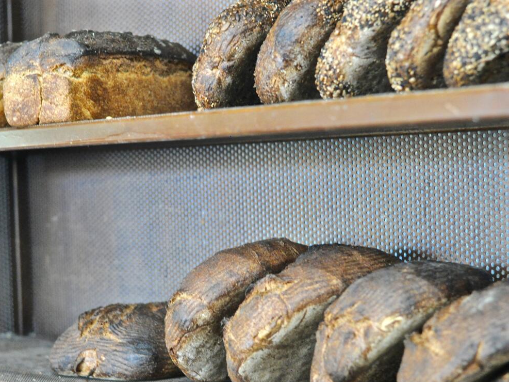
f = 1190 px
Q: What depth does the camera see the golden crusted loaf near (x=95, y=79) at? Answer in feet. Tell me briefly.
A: Its depth is about 5.4 feet.
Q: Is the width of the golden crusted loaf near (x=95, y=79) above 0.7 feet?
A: no
